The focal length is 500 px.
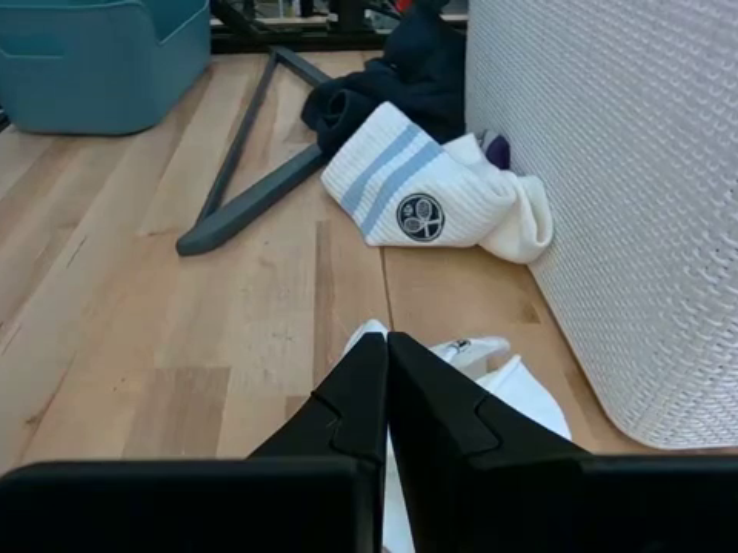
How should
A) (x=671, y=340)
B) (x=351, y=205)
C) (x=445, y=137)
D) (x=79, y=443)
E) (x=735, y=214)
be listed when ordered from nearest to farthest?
(x=735, y=214) → (x=671, y=340) → (x=79, y=443) → (x=351, y=205) → (x=445, y=137)

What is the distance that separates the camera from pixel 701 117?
0.160 meters

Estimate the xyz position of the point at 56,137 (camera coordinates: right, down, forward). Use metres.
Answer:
(-0.310, -0.138, 0.478)

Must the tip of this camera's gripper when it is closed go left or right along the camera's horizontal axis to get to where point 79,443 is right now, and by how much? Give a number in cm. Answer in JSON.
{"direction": "left", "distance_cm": 14.5}

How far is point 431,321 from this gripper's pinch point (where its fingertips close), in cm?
19.1

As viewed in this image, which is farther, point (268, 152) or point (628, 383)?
point (268, 152)

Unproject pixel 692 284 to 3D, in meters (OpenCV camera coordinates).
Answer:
(0.112, 0.003, 0.176)

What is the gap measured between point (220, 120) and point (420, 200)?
0.285 m

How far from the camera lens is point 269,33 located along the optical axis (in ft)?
2.281

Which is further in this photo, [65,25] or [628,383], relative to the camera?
[65,25]

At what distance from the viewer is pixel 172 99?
0.521m

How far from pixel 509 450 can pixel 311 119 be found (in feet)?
1.516

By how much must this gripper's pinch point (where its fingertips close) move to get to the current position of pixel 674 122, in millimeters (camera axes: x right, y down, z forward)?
(98, -71, 64)

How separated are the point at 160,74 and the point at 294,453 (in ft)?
1.679

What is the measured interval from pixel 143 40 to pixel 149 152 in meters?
0.098

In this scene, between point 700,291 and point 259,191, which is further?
point 259,191

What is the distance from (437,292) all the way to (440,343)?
42mm

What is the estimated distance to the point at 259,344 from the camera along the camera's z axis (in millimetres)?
281

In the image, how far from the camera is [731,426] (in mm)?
208

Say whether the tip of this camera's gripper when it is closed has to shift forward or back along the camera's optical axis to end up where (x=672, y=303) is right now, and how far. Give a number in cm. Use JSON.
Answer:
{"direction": "forward", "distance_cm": 7.9}

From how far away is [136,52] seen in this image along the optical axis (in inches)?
17.09

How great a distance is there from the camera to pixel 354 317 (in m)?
0.300

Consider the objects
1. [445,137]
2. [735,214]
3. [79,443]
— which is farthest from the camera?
[445,137]

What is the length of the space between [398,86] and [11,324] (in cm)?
33.8

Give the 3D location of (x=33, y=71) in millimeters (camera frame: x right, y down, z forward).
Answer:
(-300, -183, 429)

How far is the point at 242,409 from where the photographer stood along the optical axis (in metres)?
0.248

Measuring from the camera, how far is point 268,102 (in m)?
0.551
